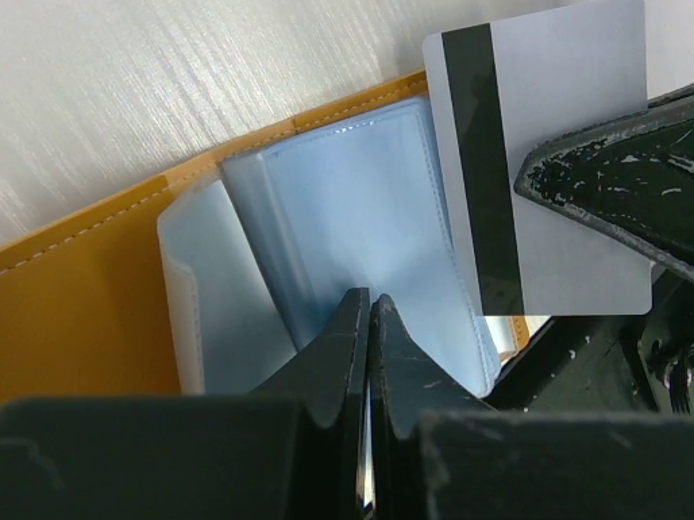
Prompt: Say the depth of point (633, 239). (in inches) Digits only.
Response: 5.1

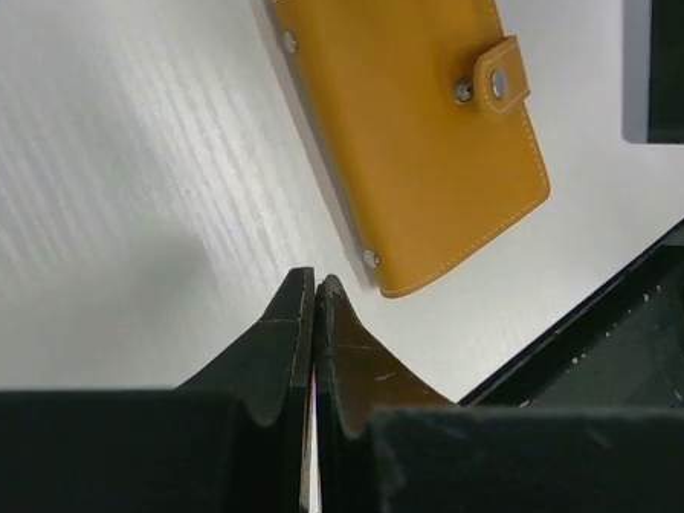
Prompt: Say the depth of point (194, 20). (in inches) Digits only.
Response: 6.3

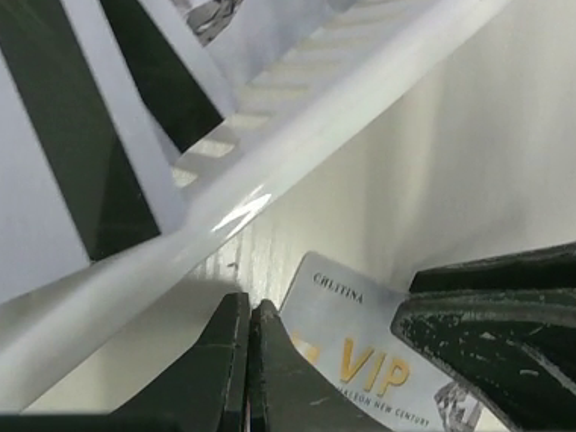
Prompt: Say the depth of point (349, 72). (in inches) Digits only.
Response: 4.5

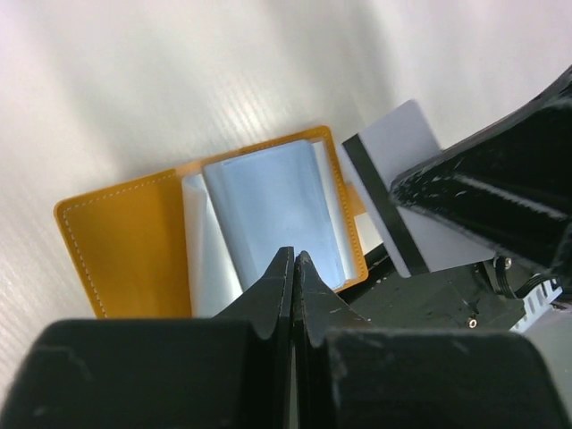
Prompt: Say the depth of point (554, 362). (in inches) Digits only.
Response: 12.8

